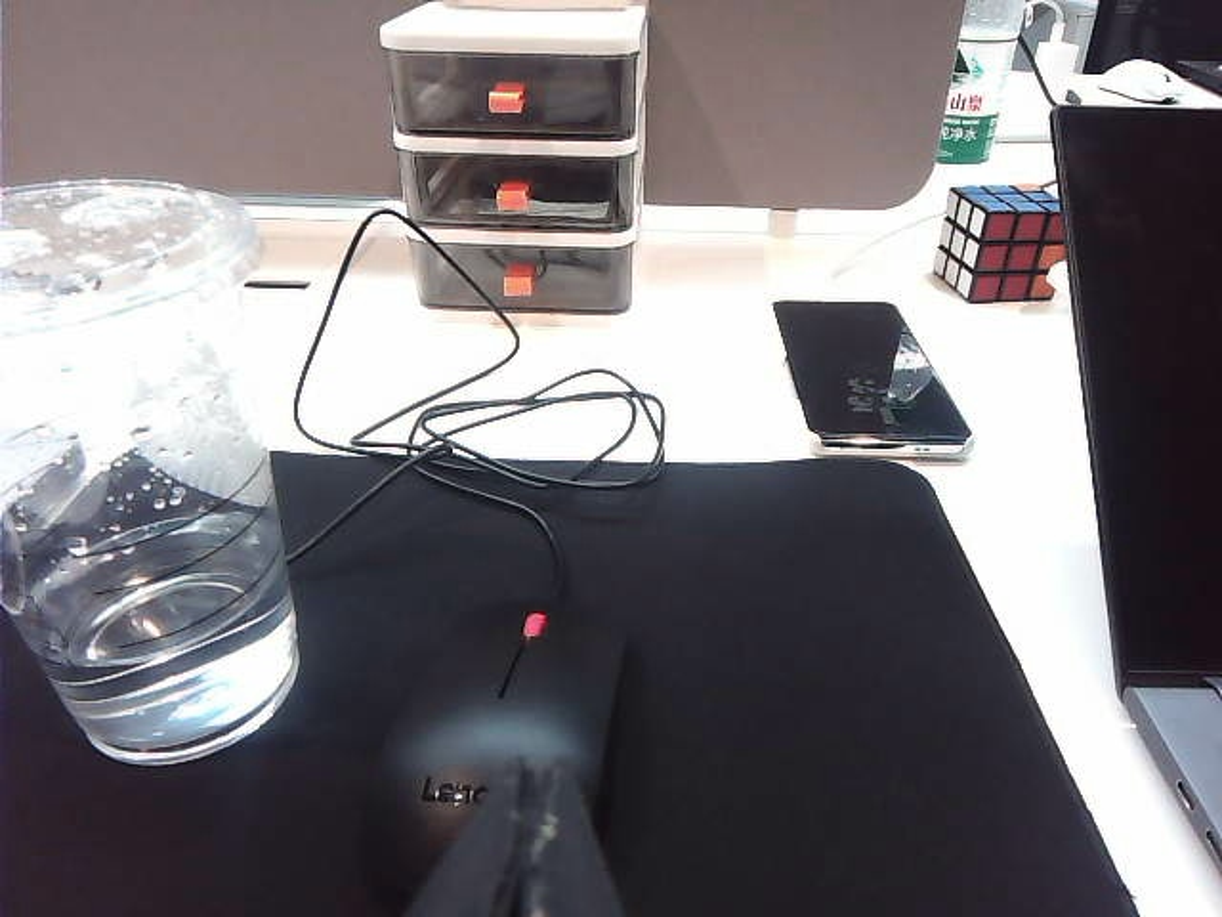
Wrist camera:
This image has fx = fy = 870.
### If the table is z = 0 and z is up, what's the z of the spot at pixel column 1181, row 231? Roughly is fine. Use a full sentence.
Measured up from the table, the spot at pixel column 1181, row 231 is at 13cm.

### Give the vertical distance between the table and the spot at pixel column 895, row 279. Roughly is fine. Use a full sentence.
Relative to the table, the height of the spot at pixel column 895, row 279 is 0cm.

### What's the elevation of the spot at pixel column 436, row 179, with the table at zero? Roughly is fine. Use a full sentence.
Measured up from the table, the spot at pixel column 436, row 179 is at 8cm.

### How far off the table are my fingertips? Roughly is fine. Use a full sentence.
To bring its tips level with the table, the hand must descend 14cm.

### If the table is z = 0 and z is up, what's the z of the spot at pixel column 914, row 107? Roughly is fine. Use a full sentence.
The spot at pixel column 914, row 107 is 9cm above the table.

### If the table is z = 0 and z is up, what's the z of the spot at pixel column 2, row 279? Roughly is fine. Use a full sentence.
Measured up from the table, the spot at pixel column 2, row 279 is at 15cm.

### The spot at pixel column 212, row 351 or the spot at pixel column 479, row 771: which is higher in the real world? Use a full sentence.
Of the spot at pixel column 212, row 351 and the spot at pixel column 479, row 771, the spot at pixel column 212, row 351 is higher.

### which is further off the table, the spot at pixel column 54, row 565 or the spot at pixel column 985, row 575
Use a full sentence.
Of the spot at pixel column 54, row 565 and the spot at pixel column 985, row 575, the spot at pixel column 54, row 565 is higher.

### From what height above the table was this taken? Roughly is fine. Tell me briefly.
The lens's height over the table is 22cm.

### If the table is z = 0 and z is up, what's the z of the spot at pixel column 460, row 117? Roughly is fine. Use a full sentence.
Relative to the table, the height of the spot at pixel column 460, row 117 is 11cm.

